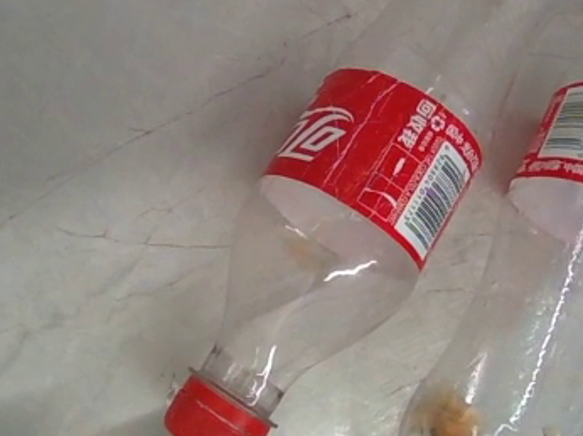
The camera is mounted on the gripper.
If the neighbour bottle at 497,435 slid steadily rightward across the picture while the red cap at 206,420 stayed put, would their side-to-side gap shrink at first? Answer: No
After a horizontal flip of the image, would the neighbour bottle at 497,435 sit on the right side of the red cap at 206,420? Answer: No
